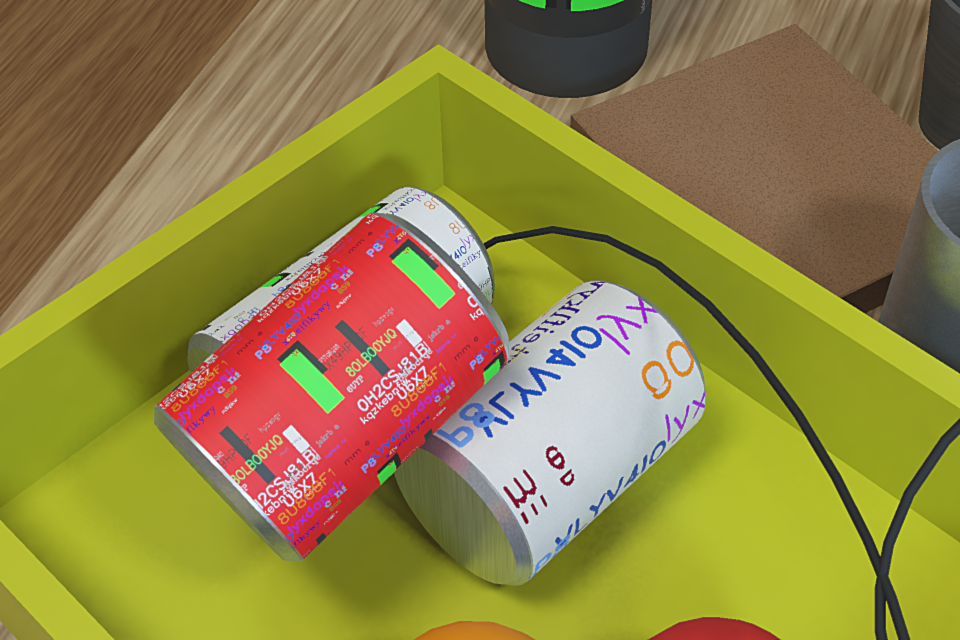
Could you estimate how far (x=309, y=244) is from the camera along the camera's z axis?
0.657 m

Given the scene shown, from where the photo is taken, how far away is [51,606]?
0.487m

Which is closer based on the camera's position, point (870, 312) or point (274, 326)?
point (274, 326)

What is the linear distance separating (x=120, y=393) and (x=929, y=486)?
1.096ft

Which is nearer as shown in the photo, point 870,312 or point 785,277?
point 785,277

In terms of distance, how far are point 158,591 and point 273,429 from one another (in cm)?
13.4

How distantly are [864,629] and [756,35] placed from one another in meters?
0.357

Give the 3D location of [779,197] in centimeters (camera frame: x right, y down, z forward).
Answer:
(13.9, -5.7, 67.6)

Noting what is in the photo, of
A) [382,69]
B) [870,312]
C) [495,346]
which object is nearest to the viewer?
[495,346]

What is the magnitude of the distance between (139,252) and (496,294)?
0.166m

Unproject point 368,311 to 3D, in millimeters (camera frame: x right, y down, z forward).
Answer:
(-37, -3, 487)

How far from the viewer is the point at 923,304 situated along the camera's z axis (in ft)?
1.855

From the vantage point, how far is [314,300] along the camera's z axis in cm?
49.3

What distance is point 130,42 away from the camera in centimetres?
216.0

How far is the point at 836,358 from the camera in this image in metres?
0.569

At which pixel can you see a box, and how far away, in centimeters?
(779, 157), 69.3 centimeters

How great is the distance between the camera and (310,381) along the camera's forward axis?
47.9 cm

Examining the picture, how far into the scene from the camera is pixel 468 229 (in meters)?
0.611
